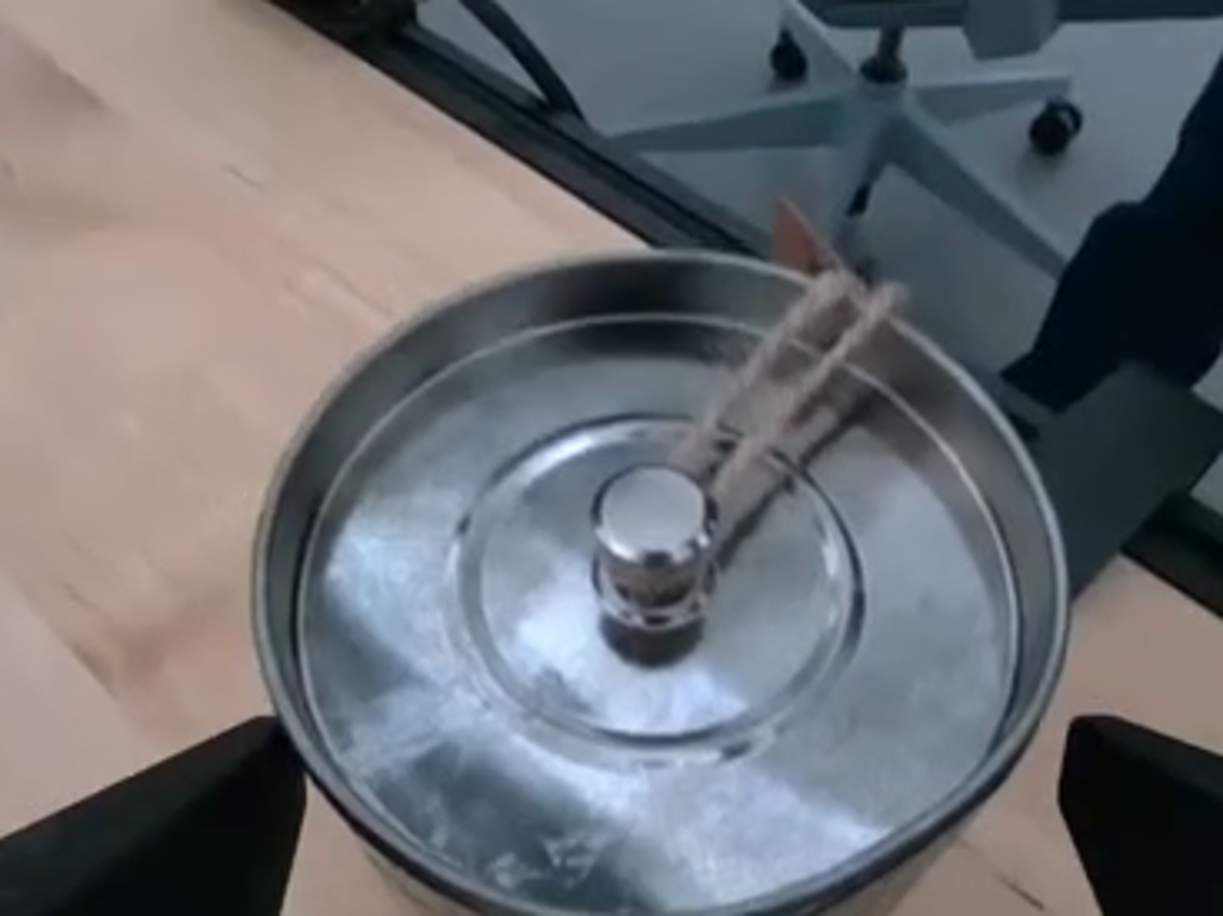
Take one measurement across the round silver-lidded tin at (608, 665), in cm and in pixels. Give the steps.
Real size ≈ 7.6 cm
Endpoints: (360, 835), (990, 404)
Size in pixels = √((990 - 360)² + (835 - 404)²) = 763 px
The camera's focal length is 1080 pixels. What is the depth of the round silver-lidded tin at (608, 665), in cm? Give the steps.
Distance = focal length · real size / size in pixels = 1080 · 7.6 / 763 = 10.8 cm
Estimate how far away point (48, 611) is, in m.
0.204
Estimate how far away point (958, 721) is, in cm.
10.2
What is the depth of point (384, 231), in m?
0.257
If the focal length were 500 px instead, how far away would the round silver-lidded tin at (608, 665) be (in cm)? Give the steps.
Distance = focal length · real size / size in pixels = 500 · 7.6 / 763 = 5.0 cm
